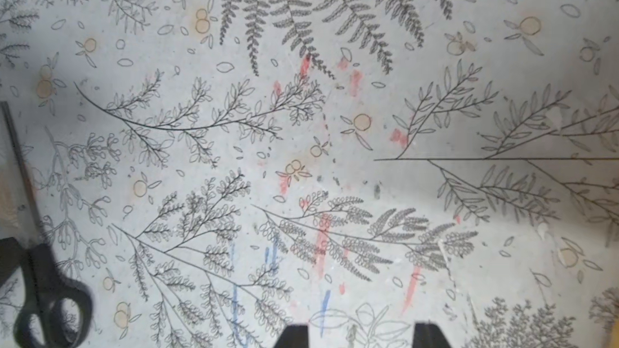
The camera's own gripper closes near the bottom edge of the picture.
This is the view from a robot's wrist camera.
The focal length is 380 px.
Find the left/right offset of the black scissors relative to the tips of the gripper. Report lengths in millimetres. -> 181 millimeters left
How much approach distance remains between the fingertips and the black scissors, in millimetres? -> 94 millimeters
